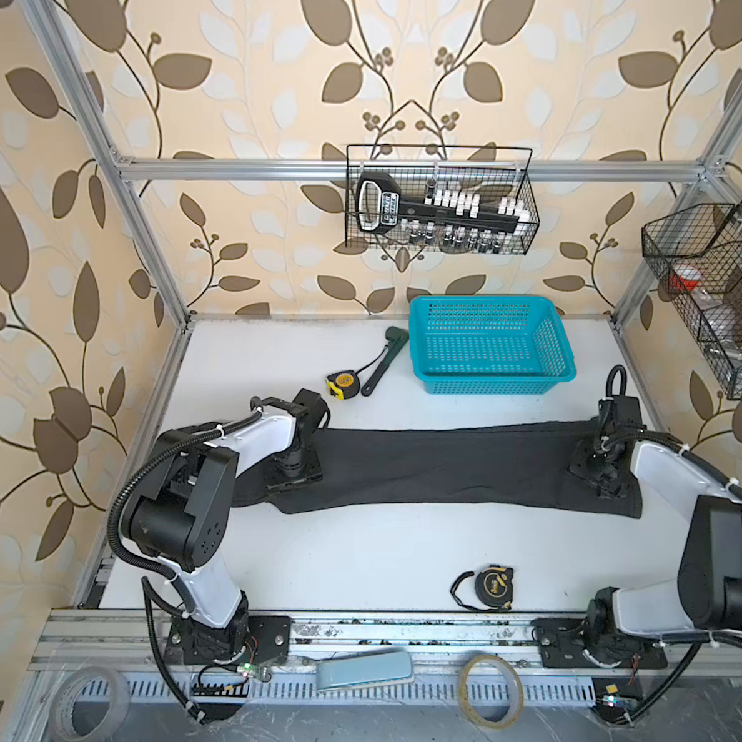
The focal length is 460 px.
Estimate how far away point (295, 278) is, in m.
1.17
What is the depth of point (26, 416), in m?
0.73
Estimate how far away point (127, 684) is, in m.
0.72
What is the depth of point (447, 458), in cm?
94.0
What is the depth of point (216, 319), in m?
1.24
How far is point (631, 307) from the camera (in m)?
1.20
